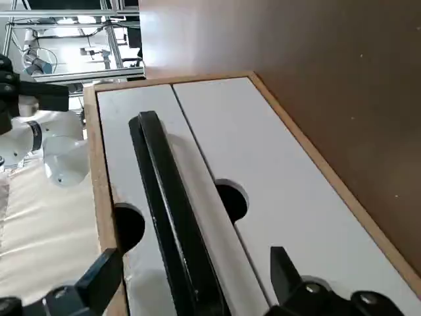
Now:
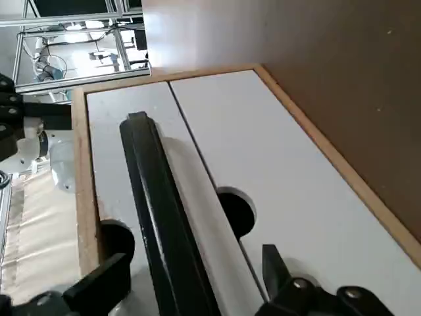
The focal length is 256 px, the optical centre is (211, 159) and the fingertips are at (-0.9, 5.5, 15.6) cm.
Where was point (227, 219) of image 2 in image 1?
[224, 207]
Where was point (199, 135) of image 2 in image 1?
[200, 133]
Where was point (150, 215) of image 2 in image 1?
[163, 200]
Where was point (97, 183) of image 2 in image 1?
[110, 171]
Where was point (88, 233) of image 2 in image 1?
[104, 213]
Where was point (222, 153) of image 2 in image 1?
[220, 150]
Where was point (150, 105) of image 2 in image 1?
[155, 105]
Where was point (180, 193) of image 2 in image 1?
[183, 183]
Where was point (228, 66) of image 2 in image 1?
[224, 72]
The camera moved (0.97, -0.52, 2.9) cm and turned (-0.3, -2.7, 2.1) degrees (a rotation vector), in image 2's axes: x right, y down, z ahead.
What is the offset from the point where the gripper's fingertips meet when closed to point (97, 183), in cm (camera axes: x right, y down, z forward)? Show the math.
In image 1: (110, 171)
Lens distortion: small
Corrected for the turn = (110, 171) rotated by (0.3, 2.7, -2.1) degrees = (124, 173)
Parallax in x = 124 − 97 = 27 px
Pixels from centre = 124 − 211 = -87 px
Depth = (focal length × move right − pixels from centre × move ahead) / parallax = (256 × 0.97 − (-87) × 2.9) / 27 = (248.32 − (-252.3)) / 27 = 500.62 / 27 = 18.5 cm
Right of the camera = (x − centre x) × depth / focal length = (97 − 211) × 18.5 / 256 = -8.2 cm
Down from the camera = (y − centre y) × depth / focal length = (183 − 159) × 18.5 / 256 = 1.7 cm
Offset = (right, down, depth) − fingertips = (-8.2, 1.7, 18.5) − (-0.9, 5.5, 15.6) = (-7.3, -3.8, 2.9) cm
Would the fingertips close on that exact spot? no
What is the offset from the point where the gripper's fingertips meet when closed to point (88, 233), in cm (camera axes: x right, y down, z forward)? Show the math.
In image 1: (104, 213)
Lens distortion: small
Corrected for the turn = (104, 213) rotated by (0.3, 2.7, -2.1) degrees = (120, 214)
Parallax in x = 120 − 88 = 32 px
Pixels from centre = 120 − 211 = -91 px
Depth = (focal length × move right − pixels from centre × move ahead) / parallax = (256 × 0.97 − (-91) × 2.9) / 32 = (248.32 − (-263.9)) / 32 = 512.22 / 32 = 16.0 cm
Right of the camera = (x − centre x) × depth / focal length = (88 − 211) × 16.0 / 256 = -7.7 cm
Down from the camera = (y − centre y) × depth / focal length = (233 − 159) × 16.0 / 256 = 4.6 cm
Offset = (right, down, depth) − fingertips = (-7.7, 4.6, 16.0) − (-0.9, 5.5, 15.6) = (-6.8, -0.9, 0.4) cm
Would the fingertips close on that exact spot? no
